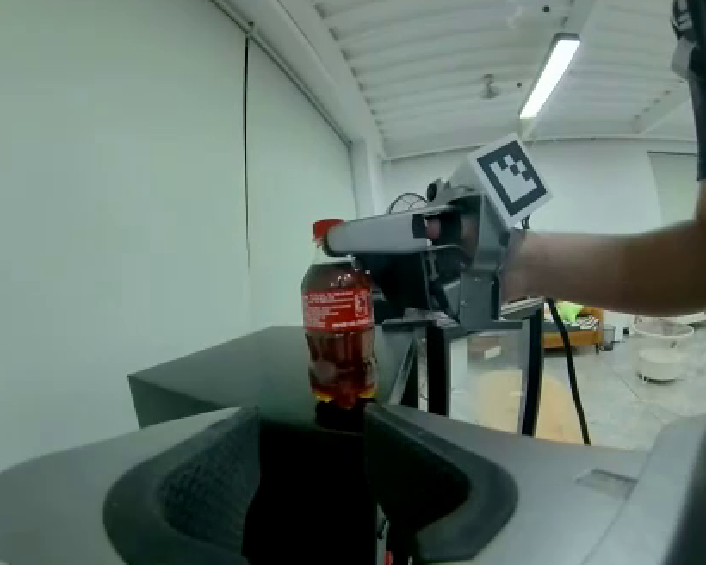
> Check which of pixel (346,105) and pixel (395,102) is farther from the camera.
pixel (395,102)
> Distance from camera: which is greater, pixel (326,190) or pixel (400,190)?
pixel (400,190)
> What's the distance between pixel (400,190) and pixel (395,102)? In feet, please. Just the number.
3.8
> Between pixel (443,266) and pixel (123,357), which is nearer the lens?
pixel (443,266)
